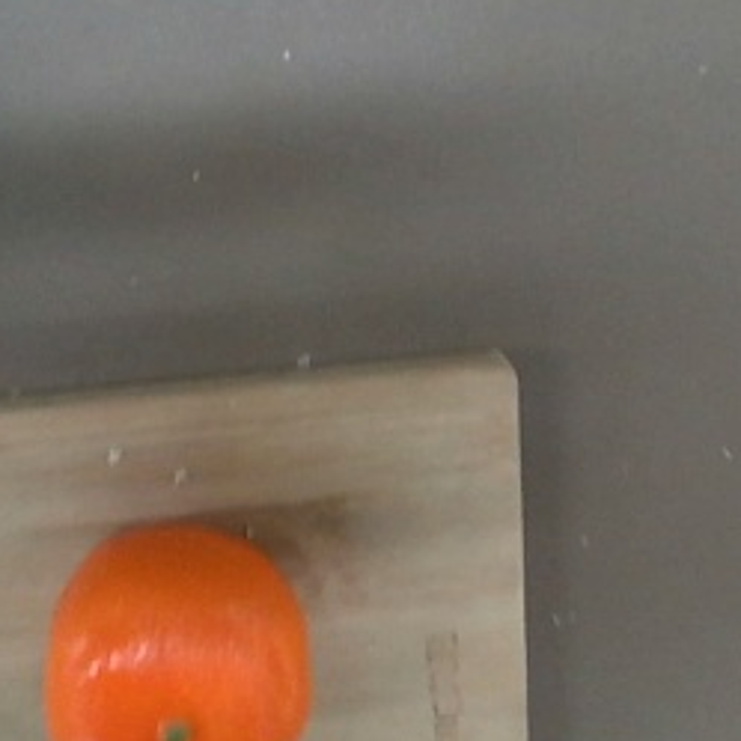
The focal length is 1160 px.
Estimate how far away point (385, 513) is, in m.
0.338
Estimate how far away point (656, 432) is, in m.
0.352
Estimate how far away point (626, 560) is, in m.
0.364
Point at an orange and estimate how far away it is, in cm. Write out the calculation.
Pixel: (183, 644)
Edge pixels: (49, 668), (308, 668)
Apparent size = 308 - 49 = 259 px
Real size ≈ 6.7 cm
Distance = focal length × real size / apparent size = 1160 × 6.7 / 259 = 30.0 cm
